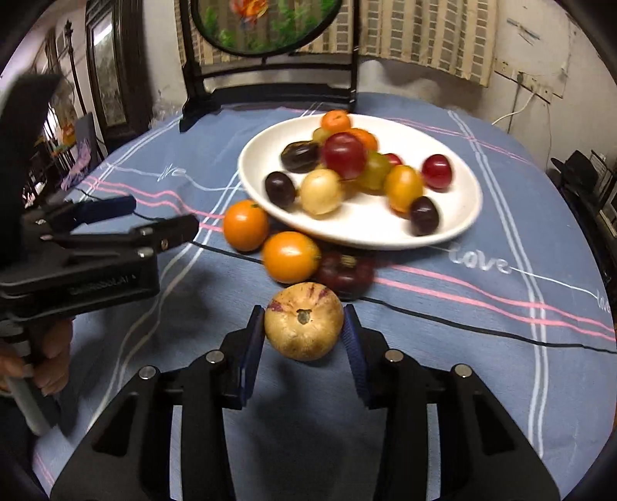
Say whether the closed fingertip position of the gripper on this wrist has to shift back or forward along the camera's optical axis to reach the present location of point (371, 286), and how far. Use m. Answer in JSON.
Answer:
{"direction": "forward", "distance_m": 0.022}

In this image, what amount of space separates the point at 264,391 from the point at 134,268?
9.6 centimetres

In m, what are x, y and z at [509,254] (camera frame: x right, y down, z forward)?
(0.197, 0.002, 0.166)

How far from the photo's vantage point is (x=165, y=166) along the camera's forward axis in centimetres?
29.1

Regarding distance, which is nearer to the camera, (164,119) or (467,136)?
(467,136)

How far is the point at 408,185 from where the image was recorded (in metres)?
0.177

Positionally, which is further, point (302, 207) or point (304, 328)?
point (302, 207)

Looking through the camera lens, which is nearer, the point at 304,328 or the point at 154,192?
the point at 304,328

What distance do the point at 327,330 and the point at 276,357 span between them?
47 millimetres

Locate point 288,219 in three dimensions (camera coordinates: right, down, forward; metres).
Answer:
(-0.012, -0.022, 0.160)

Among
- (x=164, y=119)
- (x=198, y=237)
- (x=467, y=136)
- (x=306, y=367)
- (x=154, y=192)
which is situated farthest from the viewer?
(x=164, y=119)

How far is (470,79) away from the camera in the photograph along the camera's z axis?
1.782ft

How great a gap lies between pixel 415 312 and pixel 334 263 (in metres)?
0.066

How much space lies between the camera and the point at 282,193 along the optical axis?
7.13 inches

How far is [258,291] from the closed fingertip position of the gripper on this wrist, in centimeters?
4.9

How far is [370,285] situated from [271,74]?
1155 millimetres

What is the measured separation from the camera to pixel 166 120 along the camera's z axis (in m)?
0.432

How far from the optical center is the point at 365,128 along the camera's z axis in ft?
0.975

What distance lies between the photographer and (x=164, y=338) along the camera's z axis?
138mm

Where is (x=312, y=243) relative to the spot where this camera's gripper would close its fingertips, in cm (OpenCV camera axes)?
(0.3, -4.2, 2.7)

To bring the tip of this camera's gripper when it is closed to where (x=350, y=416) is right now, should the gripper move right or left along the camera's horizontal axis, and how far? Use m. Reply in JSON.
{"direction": "right", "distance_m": 0.024}

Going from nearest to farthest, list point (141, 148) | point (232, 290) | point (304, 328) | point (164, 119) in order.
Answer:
point (304, 328), point (232, 290), point (141, 148), point (164, 119)

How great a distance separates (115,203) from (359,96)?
1.709ft

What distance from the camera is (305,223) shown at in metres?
0.155

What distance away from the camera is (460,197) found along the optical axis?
20.4 centimetres

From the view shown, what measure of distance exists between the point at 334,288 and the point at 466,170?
0.210m

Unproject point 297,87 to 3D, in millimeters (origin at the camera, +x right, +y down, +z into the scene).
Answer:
(-15, -309, 368)
